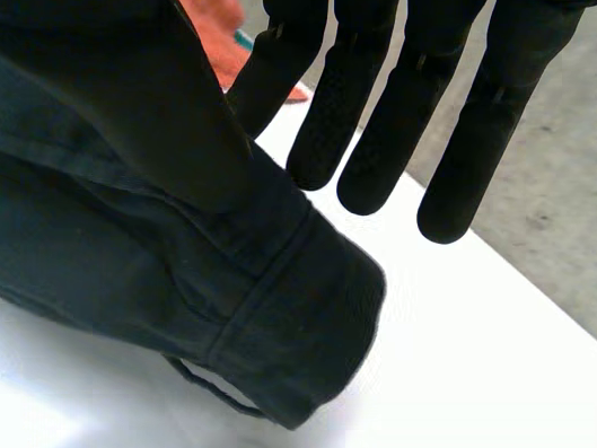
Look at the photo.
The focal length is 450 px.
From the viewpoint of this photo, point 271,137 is 21.1 in away.
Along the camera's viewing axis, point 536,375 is 16.5 in out.
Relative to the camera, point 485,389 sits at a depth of 14.2 in.
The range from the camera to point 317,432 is 9.9 in.
